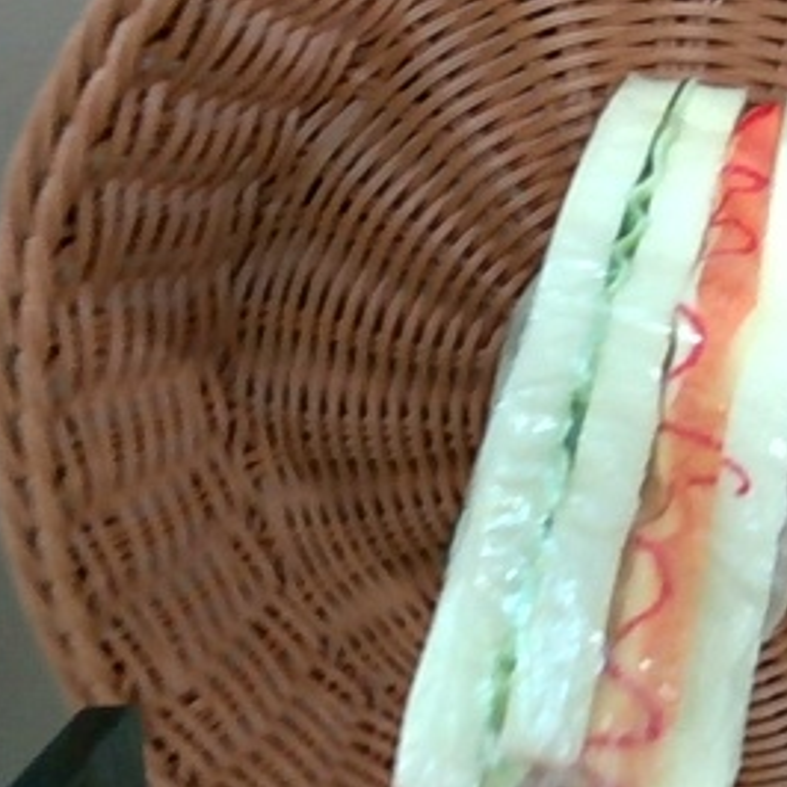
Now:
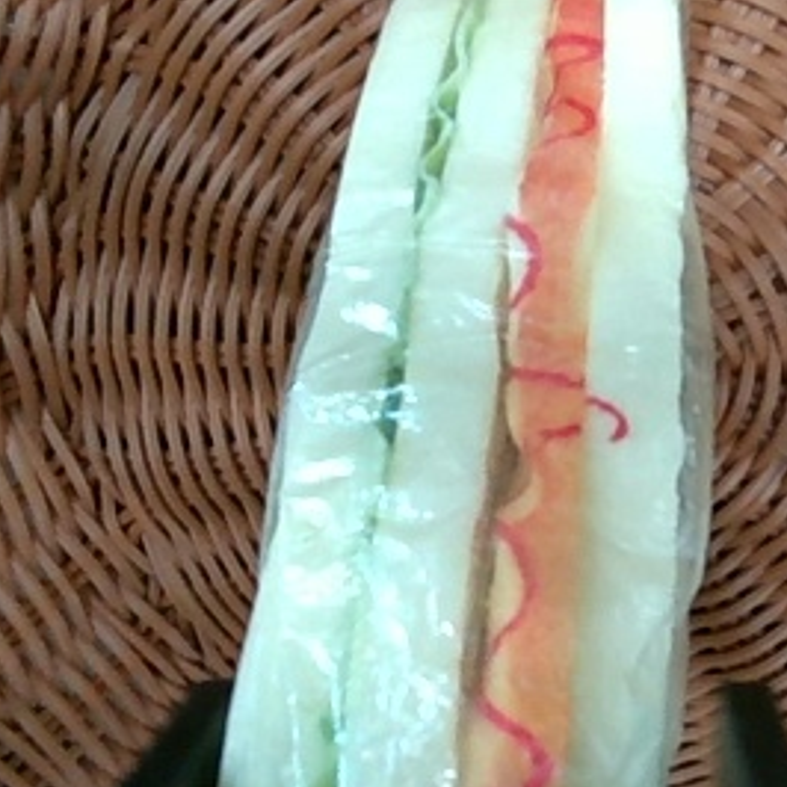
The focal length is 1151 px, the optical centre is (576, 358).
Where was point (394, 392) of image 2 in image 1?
[578, 422]
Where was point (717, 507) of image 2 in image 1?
hidden
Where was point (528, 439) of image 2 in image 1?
[674, 479]
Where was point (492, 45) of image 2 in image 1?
[682, 163]
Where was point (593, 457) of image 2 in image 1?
[722, 503]
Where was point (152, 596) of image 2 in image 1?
[255, 528]
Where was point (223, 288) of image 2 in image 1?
[391, 290]
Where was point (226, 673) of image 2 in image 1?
[302, 606]
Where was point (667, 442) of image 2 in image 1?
[777, 505]
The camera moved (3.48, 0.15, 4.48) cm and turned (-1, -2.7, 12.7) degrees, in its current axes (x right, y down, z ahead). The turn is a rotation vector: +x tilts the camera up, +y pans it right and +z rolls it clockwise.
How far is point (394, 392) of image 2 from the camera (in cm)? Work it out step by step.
Match in image 1: (578, 422)
Lens distortion: small
With the camera's turn undone = (578, 422) rotated by (1, 2.7, -12.7) degrees = (644, 394)
Shift in x = 644 - 394 = 250 px
Pixels from centre = 644 - 576 = 68 px
Depth = (focal length * move right - pixels from centre * move ahead) / shift = (1151 * 3.48 - 68 * 4.48) / 250 = (4005.48 - 304.64) / 250 = 3700.84 / 250 = 14.8 cm
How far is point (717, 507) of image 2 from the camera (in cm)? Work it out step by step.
Match in image 1: hidden, so can't triangulate
Depth by eye ~ 22.9 cm
